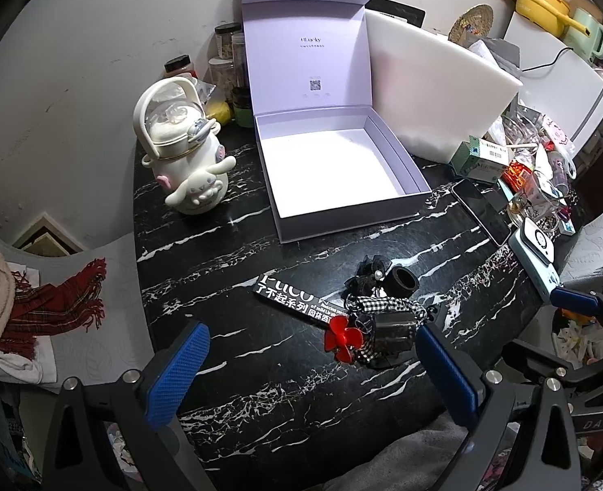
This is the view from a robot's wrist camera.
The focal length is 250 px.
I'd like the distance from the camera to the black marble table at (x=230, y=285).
Roughly 31.0 centimeters.

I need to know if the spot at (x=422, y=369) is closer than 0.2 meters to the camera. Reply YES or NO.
NO.

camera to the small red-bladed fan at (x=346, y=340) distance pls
Roughly 25.5 centimeters.

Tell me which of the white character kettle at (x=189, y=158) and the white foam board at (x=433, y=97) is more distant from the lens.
The white foam board.

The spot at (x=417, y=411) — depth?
Roughly 23.7 centimeters.

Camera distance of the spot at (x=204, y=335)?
Roughly 10.4 centimeters.

